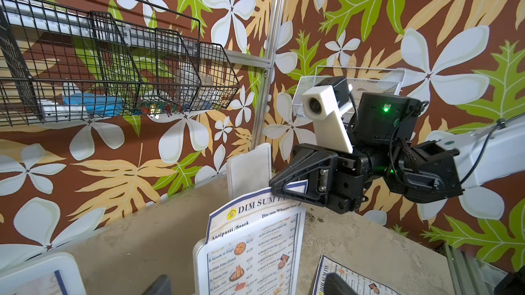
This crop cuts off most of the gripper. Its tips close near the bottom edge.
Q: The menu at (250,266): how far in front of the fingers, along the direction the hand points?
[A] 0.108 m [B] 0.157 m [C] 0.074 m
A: A
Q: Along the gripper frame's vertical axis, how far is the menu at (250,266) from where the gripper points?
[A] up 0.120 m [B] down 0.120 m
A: B
